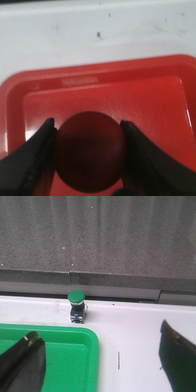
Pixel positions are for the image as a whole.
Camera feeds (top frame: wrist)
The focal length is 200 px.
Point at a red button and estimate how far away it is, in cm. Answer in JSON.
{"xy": [91, 151], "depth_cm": 9.5}
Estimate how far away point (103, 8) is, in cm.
29.1
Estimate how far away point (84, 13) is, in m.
0.288
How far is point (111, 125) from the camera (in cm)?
10.3
